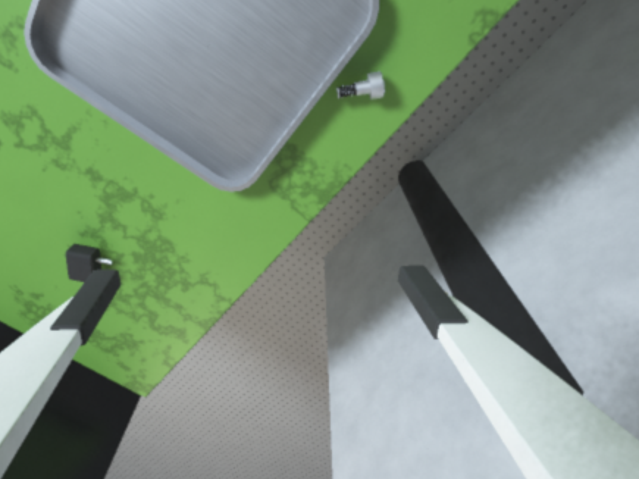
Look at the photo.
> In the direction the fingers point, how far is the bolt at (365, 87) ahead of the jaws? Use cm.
About 16.6cm
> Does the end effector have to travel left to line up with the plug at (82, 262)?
Yes
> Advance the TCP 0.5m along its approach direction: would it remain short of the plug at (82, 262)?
No
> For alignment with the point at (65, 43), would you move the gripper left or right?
Left
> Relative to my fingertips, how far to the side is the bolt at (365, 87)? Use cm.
Right: 7.9cm
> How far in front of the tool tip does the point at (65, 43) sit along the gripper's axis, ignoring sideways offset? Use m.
About 0.204m
